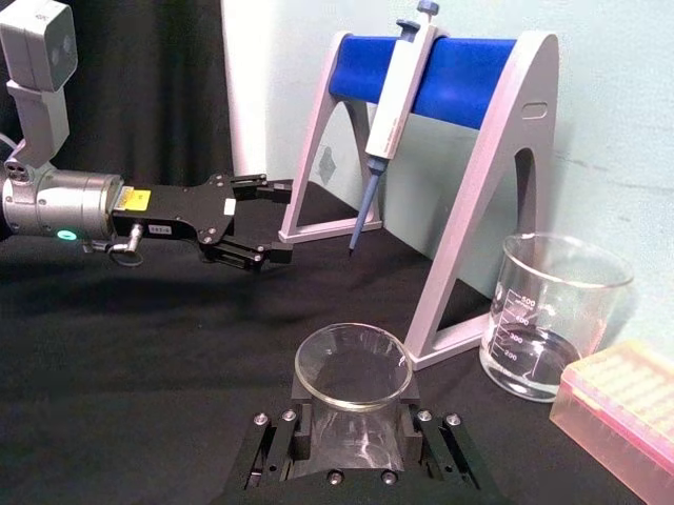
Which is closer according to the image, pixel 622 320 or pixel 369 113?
pixel 622 320

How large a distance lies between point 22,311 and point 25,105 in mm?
246

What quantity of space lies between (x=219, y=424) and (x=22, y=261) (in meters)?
0.371

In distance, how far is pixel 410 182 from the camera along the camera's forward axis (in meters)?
0.588

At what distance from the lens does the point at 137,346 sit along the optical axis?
0.379 meters

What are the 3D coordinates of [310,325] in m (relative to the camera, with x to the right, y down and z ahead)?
(-0.025, 0.074, 0.423)

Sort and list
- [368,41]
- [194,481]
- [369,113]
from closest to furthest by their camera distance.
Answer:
[194,481] < [368,41] < [369,113]

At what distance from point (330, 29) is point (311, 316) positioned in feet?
1.695

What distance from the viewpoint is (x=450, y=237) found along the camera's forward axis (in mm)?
338

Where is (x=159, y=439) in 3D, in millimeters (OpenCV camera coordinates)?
(-125, 134, 294)

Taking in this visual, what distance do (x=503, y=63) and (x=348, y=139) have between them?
1.410 feet

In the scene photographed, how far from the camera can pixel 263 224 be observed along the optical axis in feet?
2.092

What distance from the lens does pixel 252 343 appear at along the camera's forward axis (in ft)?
1.288

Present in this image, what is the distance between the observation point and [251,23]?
36.51 inches

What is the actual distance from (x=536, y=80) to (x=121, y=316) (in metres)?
0.425

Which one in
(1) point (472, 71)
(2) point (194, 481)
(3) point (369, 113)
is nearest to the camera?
(2) point (194, 481)

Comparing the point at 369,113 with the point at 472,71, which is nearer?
the point at 472,71

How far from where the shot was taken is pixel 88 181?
0.331m

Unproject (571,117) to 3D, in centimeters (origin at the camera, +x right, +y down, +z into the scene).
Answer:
(21.1, -12.1, 36.6)

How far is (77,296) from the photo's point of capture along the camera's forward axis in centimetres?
44.3

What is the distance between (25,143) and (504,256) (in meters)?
0.363

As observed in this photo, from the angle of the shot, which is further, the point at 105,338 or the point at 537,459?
the point at 105,338

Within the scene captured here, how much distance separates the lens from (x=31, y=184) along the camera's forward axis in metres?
0.312
